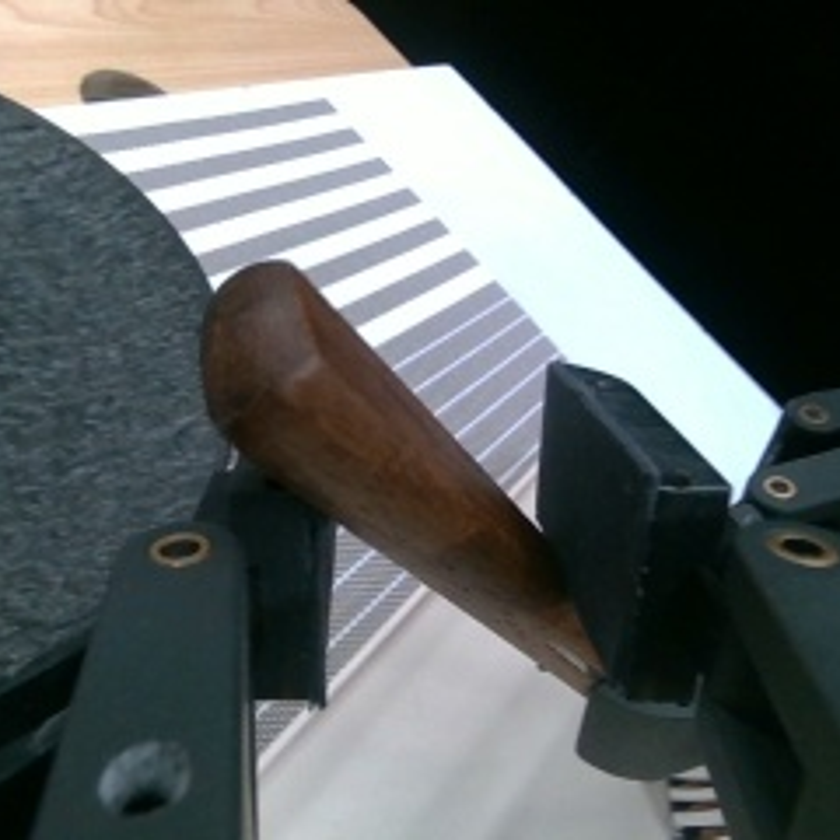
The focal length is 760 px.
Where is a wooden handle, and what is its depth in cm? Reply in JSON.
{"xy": [320, 414], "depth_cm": 7.8}
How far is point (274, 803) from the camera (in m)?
0.196
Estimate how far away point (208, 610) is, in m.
0.067
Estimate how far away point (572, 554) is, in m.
0.101
